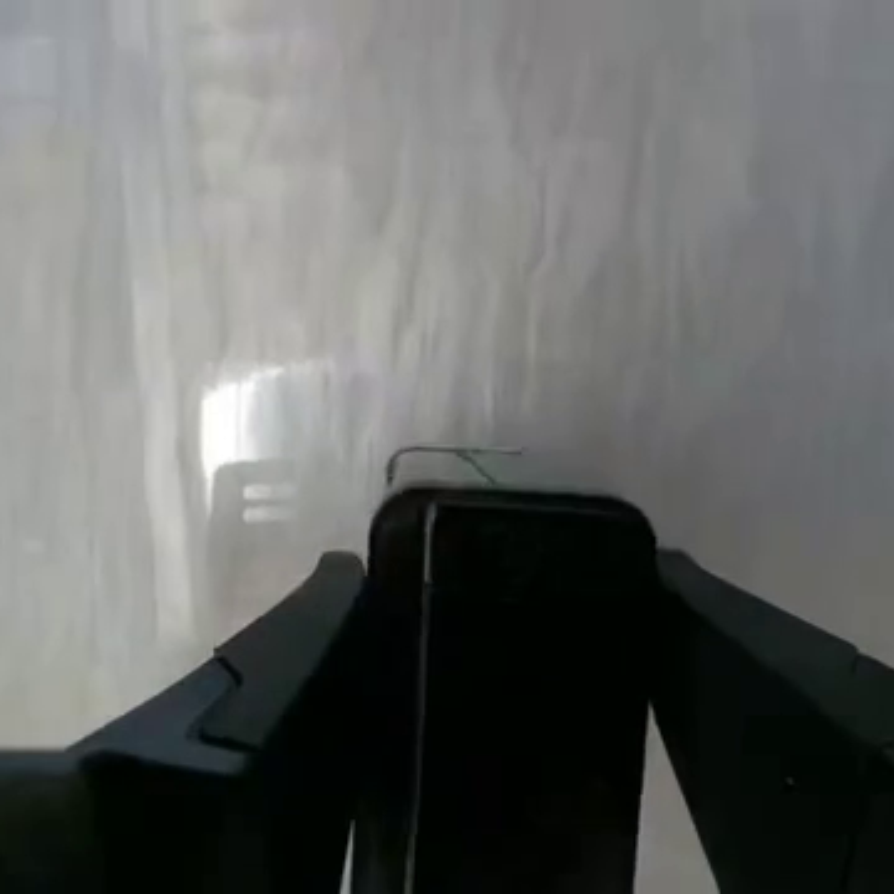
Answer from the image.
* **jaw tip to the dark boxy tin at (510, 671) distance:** 2 centimeters
